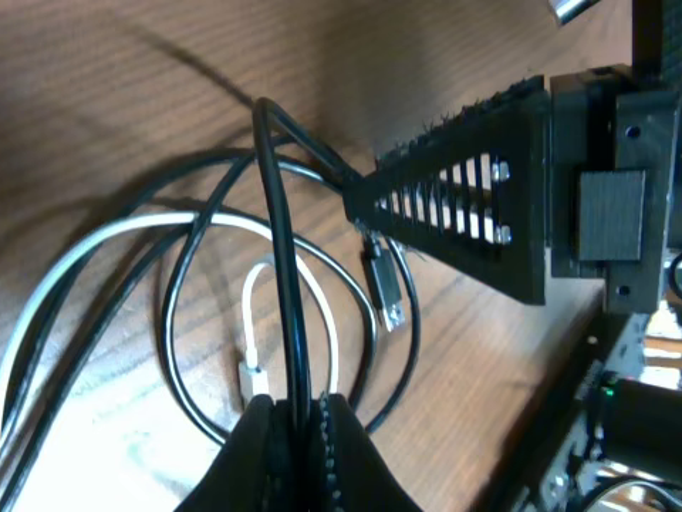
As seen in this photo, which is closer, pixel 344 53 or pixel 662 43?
pixel 662 43

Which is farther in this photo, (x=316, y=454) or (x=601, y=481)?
(x=601, y=481)

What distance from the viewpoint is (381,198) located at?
6.90 inches

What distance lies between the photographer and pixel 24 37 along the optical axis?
125mm

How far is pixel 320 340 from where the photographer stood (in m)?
0.208

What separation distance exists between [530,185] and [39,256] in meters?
0.144

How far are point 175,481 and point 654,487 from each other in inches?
12.95

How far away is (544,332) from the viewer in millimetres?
366

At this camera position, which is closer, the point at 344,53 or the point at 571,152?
the point at 571,152

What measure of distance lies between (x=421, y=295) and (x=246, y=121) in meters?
0.136

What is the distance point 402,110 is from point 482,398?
0.190 meters

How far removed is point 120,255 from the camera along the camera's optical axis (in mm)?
146

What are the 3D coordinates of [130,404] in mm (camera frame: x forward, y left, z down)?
(150, 72, 50)

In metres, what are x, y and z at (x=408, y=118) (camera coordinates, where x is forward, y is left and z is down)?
(0.244, -0.035, -0.071)

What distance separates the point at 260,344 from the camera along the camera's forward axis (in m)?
0.186

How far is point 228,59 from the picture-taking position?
0.171 meters

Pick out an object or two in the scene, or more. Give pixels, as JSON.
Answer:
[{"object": "black cord", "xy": [279, 243]}]

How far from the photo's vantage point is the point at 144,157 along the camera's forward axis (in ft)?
0.493
